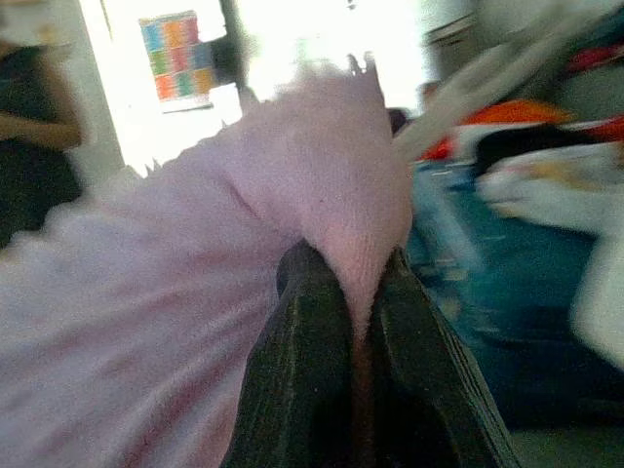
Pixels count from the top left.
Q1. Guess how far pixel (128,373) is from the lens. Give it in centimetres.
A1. Roughly 9.8 centimetres.

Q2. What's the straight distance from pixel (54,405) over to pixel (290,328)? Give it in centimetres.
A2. Straight line: 7.8 centimetres.

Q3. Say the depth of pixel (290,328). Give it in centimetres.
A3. 6.3 centimetres, roughly.

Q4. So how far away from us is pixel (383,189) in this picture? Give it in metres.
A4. Its depth is about 0.086 metres.

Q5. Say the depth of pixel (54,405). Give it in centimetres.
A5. 10.1 centimetres.

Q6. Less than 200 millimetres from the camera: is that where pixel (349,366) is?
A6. yes

